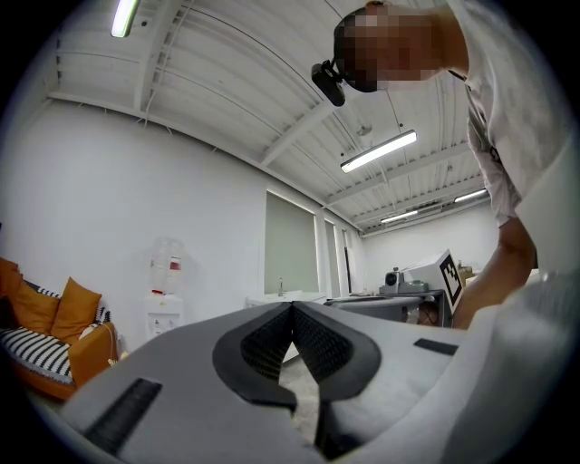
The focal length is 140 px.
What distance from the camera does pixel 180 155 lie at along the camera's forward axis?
1302mm

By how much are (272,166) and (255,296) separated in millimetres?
2033

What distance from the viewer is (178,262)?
3.109 ft

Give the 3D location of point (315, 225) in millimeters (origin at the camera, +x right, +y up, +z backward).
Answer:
(586, 150, -3170)

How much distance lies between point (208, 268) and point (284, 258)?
118.9 cm

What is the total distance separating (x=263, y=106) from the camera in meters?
1.325

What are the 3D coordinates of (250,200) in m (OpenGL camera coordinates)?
(-0.594, 0.456, -1.946)

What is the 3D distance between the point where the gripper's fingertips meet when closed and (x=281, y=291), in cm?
187.2

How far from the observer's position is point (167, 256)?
862 millimetres

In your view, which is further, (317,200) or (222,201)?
(317,200)

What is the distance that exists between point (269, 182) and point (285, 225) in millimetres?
812

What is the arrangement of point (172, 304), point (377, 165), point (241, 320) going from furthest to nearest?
point (377, 165), point (172, 304), point (241, 320)

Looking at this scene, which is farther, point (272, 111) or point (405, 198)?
point (405, 198)

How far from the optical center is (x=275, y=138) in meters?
1.783

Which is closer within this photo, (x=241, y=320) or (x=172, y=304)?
(x=241, y=320)

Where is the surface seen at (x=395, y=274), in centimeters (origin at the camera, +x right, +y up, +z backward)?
(15.1, -6.1, -16.4)

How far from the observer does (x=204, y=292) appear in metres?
1.203

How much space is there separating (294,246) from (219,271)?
141.5cm

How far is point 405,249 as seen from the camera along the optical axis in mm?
3895

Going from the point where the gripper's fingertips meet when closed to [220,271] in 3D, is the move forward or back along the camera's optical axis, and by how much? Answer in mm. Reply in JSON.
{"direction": "forward", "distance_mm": 1284}

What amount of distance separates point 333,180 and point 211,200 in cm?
236.2

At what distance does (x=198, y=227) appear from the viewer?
4.367 feet

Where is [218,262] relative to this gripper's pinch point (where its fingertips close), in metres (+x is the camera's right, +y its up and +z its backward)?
(-0.811, -0.291, -1.296)

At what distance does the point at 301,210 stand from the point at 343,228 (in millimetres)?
2064

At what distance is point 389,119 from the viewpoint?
1.365 metres

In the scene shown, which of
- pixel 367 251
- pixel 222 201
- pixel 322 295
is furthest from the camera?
pixel 367 251

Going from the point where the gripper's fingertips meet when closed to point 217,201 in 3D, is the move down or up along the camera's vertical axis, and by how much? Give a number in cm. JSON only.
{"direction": "up", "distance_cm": 42.8}
